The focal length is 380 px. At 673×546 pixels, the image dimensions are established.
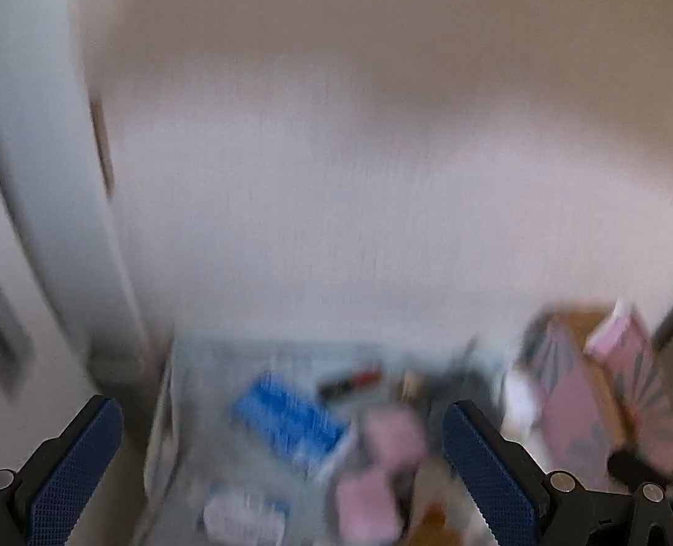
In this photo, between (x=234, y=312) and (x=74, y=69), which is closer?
(x=74, y=69)

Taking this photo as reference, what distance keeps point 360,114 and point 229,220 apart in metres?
0.15

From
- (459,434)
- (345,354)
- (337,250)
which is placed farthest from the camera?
(345,354)

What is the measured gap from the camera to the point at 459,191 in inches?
13.01

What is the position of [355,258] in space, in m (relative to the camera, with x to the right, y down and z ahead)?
(0.019, -0.014, 0.368)

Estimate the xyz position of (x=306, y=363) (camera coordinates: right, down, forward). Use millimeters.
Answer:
(-36, 109, 451)

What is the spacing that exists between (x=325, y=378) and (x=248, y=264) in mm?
172

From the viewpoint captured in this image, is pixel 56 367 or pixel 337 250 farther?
pixel 337 250

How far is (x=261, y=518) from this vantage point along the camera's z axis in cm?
32.6

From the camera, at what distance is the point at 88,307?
33.4 cm

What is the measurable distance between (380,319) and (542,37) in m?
0.34

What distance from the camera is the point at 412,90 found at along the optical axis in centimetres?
27.3

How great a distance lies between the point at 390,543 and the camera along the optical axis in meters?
0.32

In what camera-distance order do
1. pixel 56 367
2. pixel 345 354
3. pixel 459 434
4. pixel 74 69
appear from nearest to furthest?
1. pixel 459 434
2. pixel 74 69
3. pixel 56 367
4. pixel 345 354

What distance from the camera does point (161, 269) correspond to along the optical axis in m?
0.36

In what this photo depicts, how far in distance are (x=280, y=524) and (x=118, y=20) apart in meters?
0.48

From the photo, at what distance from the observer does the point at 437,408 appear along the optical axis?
41.9 cm

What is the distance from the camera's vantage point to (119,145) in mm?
272

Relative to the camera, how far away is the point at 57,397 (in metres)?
0.26

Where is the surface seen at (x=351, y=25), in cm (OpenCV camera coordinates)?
(1.7, -18.4, 24.0)

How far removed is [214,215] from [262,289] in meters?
0.10

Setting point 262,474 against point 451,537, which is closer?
point 451,537

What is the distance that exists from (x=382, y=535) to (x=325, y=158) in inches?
13.89
